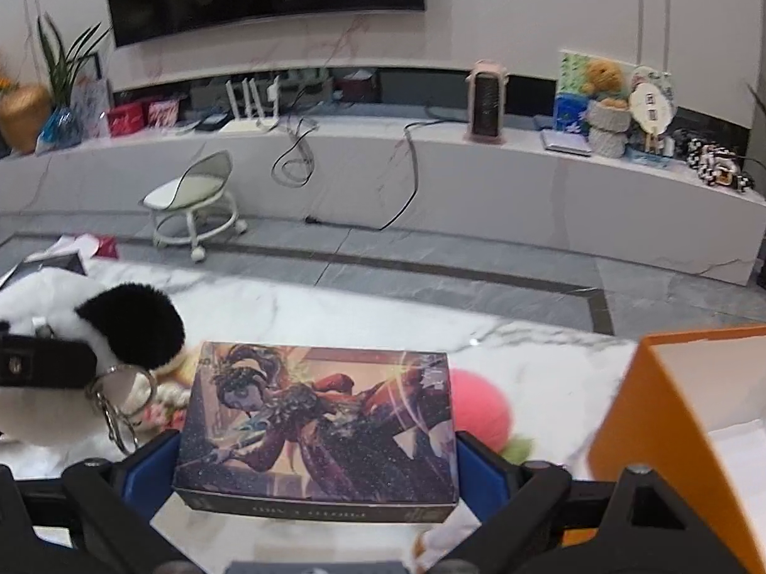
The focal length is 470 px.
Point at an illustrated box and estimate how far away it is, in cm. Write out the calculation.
Pixel: (320, 425)
Endpoints: (184, 426), (452, 439)
Size in pixels = sqrt((452 - 184)^2 + (439 - 426)^2) = 268 px
True size ≈ 7.5 cm
Distance = focal length * true size / size in pixels = 470 * 7.5 / 268 = 13.2 cm
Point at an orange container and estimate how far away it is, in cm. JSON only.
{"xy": [660, 437], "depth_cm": 21.0}
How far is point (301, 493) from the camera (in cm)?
11.5
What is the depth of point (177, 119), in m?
1.776
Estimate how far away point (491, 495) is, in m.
0.099
